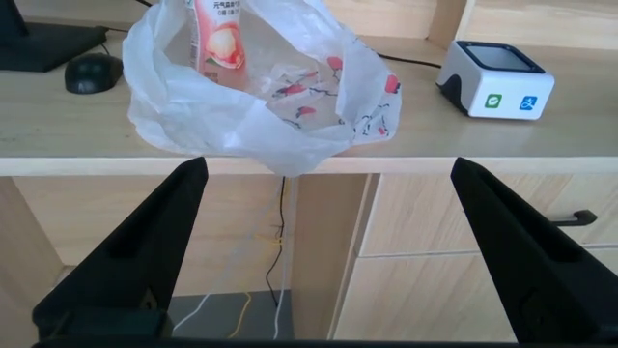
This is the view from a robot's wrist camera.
**the spot at 201,233 or the mouse @ 92,71 nearer to camera**
The mouse @ 92,71.

**Give me the range from the camera to the spot at 308,159. No need to be exact.**
Around 21 cm.

**In the actual world, the mouse @ 92,71 is how far from the spot at 201,233? No need to be exact.**
Around 71 cm.

**Is it the spot at 579,103 or the spot at 227,59 that's farther from the camera?**
The spot at 579,103.

**How far away from the viewer does the spot at 238,101 sit? No need to be exact.**
Around 21 cm.

**Taking depth into account, what's the distance between the spot at 308,159 and the spot at 579,103? No need to be exact.**
Around 50 cm.

